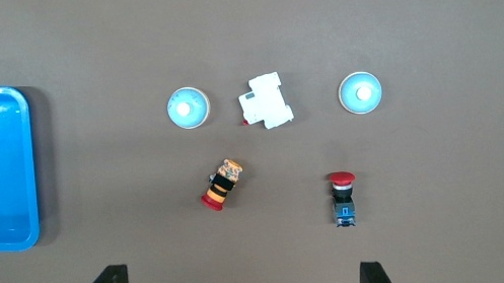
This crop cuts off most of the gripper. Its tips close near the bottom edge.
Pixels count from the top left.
- With 20 centimeters more along my pointing direction, would I still be short of the red-capped yellow-and-black button?
- Yes
- With 60 centimeters more along my pointing direction, would I still be short of the white plastic breaker block?
- No
- With 54 centimeters more along my pointing direction, would I still be short of the red-capped blue switch?
- No
